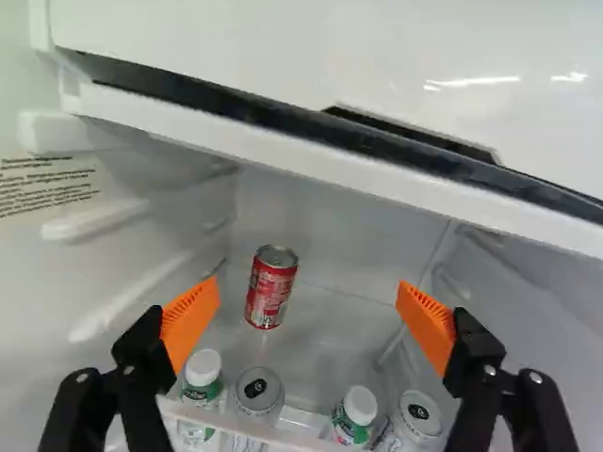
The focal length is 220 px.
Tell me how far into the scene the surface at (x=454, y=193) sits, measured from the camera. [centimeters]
About 10.8cm.

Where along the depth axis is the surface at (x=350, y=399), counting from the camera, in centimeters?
About 28.3cm.

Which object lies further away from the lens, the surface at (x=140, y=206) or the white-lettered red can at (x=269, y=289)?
The white-lettered red can at (x=269, y=289).

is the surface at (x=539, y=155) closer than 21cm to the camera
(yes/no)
Yes.

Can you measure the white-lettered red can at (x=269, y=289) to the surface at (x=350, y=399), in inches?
About 6.8in.

